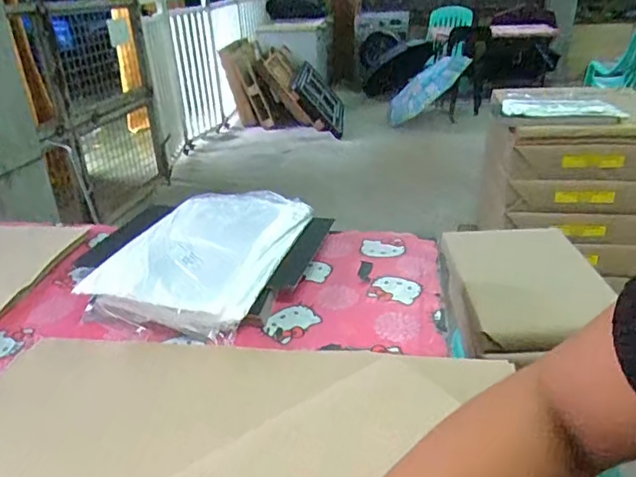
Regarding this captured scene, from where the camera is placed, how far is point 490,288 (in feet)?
3.686

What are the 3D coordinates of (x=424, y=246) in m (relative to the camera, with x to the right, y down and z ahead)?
(0.189, 0.014, 0.956)

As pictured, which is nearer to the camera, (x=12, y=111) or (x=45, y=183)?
(x=12, y=111)

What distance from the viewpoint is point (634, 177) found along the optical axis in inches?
70.84

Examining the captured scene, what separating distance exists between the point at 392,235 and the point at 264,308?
321mm

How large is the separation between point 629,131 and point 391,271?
131.5cm

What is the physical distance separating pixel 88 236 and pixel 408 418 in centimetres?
79.5

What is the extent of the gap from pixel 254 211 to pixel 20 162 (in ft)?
4.598

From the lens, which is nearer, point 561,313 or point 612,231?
point 561,313

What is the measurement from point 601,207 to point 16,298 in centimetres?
178.9

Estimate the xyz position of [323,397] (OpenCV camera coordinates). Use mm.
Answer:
(5, 148, 502)

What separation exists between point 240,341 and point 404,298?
252mm

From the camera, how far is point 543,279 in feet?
3.677

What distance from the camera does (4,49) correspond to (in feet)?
5.987

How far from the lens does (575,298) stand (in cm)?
109.7

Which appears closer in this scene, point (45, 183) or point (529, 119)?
point (529, 119)

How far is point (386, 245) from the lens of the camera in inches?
37.50

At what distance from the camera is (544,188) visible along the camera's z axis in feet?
6.495

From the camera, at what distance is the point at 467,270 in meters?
1.120

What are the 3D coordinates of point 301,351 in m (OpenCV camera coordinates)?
(-0.021, 0.144, 0.684)

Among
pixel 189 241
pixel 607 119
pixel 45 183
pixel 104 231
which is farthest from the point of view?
pixel 45 183

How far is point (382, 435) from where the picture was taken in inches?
19.12

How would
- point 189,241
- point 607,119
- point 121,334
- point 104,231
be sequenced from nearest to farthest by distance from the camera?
1. point 121,334
2. point 189,241
3. point 104,231
4. point 607,119
